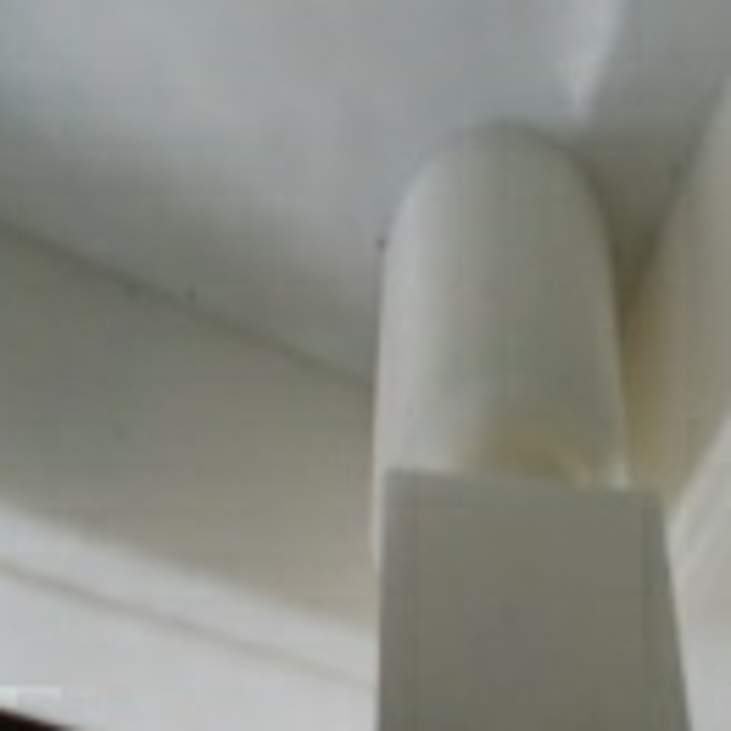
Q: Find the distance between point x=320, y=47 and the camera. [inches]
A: ~4.4 inches
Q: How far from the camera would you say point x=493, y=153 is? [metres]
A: ~0.114 metres
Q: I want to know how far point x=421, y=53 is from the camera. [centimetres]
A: ~11.2 centimetres
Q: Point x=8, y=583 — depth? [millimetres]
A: ~120 millimetres
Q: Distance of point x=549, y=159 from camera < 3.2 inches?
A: nope
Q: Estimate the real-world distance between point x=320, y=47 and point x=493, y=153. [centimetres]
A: ~2.3 centimetres
